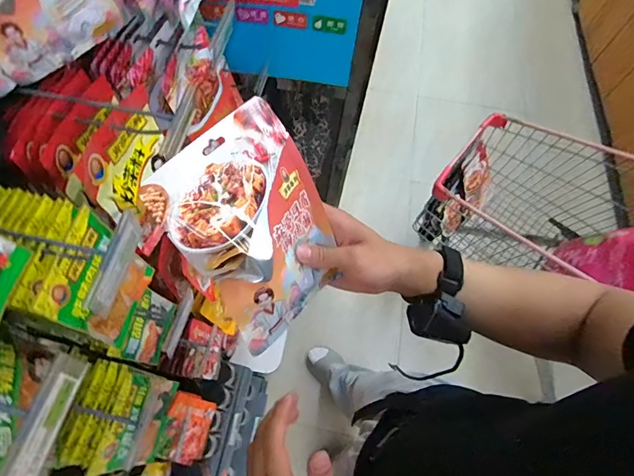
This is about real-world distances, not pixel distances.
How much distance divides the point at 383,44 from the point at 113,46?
1812 mm

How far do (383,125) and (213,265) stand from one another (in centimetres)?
169.7

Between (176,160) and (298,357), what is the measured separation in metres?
1.276

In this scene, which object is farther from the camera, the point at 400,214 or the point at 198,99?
the point at 400,214

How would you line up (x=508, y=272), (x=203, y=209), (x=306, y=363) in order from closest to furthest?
(x=203, y=209) → (x=508, y=272) → (x=306, y=363)

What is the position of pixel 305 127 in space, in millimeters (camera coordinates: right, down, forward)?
(-37, -311, 1069)

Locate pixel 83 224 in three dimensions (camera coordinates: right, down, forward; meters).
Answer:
(-0.261, -0.016, 0.402)

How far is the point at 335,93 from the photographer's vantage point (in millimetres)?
926

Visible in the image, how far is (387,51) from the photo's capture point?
6.506 feet

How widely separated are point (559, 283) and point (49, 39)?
606mm

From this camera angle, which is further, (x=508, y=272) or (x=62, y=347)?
(x=62, y=347)

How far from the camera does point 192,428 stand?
2.645ft

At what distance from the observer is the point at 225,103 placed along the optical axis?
690 millimetres

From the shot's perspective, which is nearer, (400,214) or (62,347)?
(62,347)

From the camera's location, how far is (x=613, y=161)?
1.051 meters

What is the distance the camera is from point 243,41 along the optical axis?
82.1 centimetres

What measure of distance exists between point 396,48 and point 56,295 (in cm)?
211.2

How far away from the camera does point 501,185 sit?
50.94 inches

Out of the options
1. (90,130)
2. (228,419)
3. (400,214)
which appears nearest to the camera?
(90,130)

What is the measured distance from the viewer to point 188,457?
0.806m

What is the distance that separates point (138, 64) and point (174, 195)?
361 millimetres

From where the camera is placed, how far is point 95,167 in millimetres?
462

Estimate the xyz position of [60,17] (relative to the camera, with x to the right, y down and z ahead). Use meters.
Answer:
(-0.278, -0.239, 0.385)
